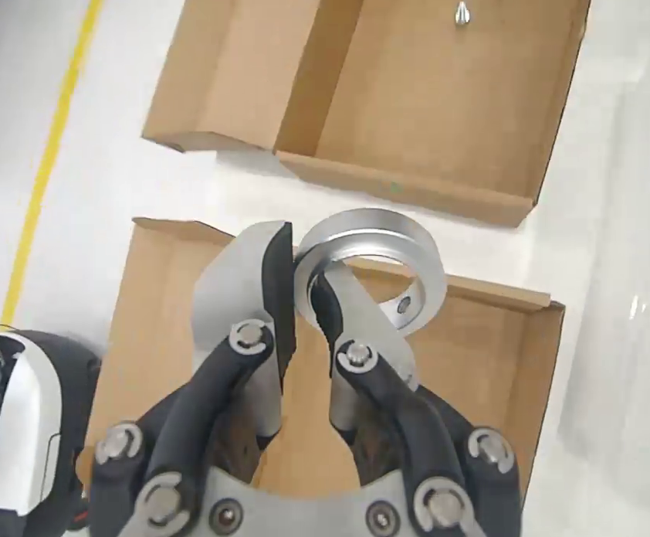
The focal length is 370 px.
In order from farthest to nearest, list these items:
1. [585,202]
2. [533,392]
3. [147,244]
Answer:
[147,244] > [585,202] > [533,392]

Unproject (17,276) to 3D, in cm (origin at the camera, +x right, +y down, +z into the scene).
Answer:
(-142.4, 3.8, 159.0)

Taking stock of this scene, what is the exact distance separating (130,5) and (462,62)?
184.5 centimetres

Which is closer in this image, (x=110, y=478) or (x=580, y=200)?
(x=110, y=478)

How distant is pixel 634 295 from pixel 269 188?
13.27 inches

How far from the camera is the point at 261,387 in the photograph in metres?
0.087

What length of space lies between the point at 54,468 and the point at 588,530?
4.411 feet

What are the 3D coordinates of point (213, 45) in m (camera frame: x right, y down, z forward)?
(-0.146, -0.292, 0.464)

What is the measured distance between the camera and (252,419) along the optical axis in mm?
88

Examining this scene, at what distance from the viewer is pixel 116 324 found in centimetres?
47.2

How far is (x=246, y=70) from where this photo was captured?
1.343 feet

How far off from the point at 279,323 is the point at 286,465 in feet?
1.026

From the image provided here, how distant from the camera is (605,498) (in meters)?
0.275

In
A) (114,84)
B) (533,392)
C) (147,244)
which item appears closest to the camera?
(533,392)

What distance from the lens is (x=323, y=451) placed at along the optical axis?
34.9 cm

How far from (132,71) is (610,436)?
1854mm

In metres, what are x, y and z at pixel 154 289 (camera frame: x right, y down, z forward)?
(-0.220, 0.027, 0.463)

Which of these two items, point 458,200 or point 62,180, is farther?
point 62,180

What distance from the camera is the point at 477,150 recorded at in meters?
0.331

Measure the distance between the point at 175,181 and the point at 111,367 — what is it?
101.4cm

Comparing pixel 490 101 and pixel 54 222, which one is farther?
pixel 54 222

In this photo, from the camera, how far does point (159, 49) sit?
1.443m

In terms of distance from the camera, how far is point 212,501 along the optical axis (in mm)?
62
